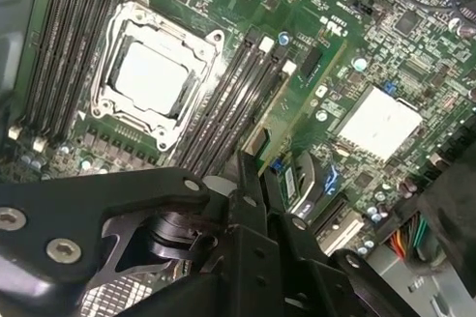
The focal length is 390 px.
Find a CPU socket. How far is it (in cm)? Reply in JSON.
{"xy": [155, 69], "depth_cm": 26.7}
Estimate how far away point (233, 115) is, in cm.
28.6
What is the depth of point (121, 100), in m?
0.282
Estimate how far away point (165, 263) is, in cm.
11.2
